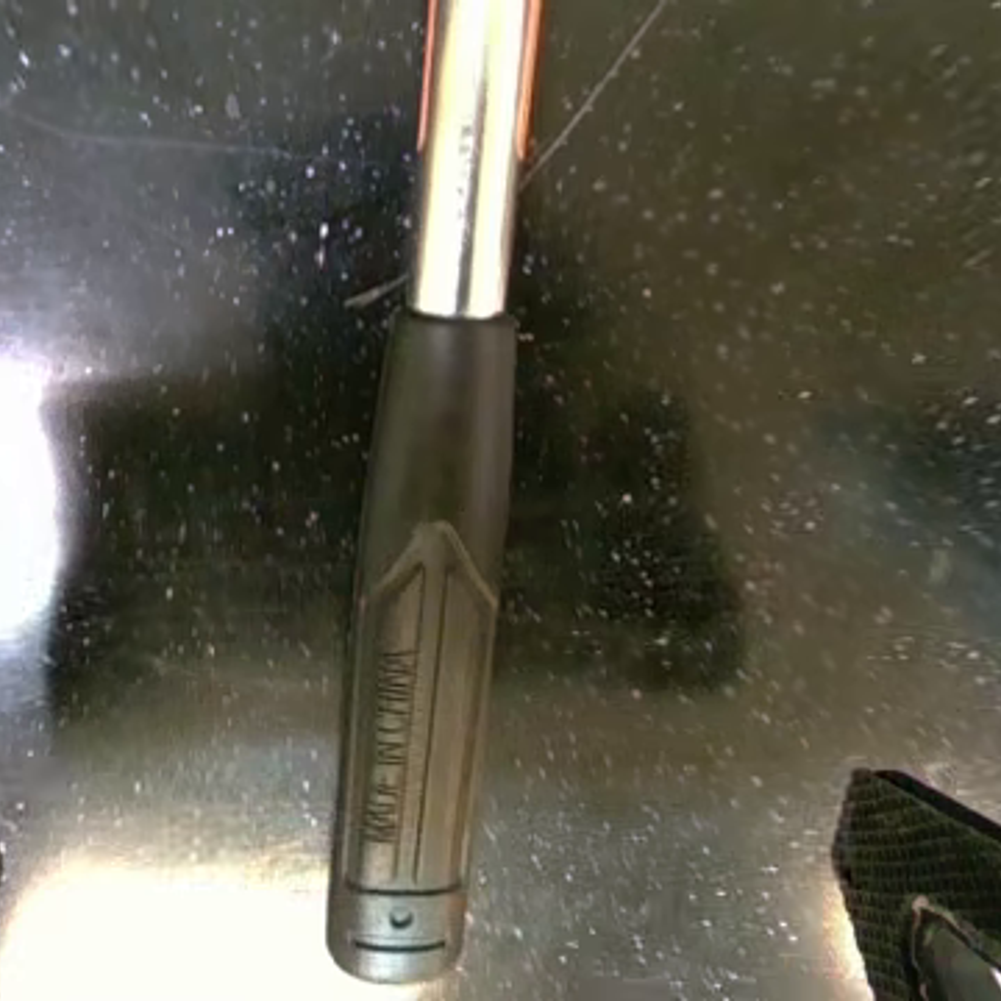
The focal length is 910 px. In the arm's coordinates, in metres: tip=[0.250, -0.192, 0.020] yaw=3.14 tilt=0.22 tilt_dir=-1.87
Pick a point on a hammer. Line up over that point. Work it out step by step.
Hammer: at (429, 627)
Going straight down, the gripper lands at: (420, 784)
Offset right in the picture: about 0.001 m
Offset up in the picture: about 0.018 m
Picture right, in the arm's axes = (cos(yaw), sin(yaw)) = (cos(3.14), sin(3.14)) = (-1.000, 0.002)
Picture up, in the arm's axes = (-sin(yaw), cos(yaw)) = (-0.002, -1.000)
Move = offset right * picture right + offset up * picture up = 0.001 * (-1.000, 0.002) + 0.018 * (-0.002, -1.000) = (-0.001, -0.018) m
New position = tip + move = (0.250, -0.192) + (-0.001, -0.018) = (0.249, -0.210) m
Distance to move = sqrt((-0.001)^2 + (-0.018)^2) = 0.018 m
Lined up before moving (within 0.02 m)? 0.018 < 0.02, so yes
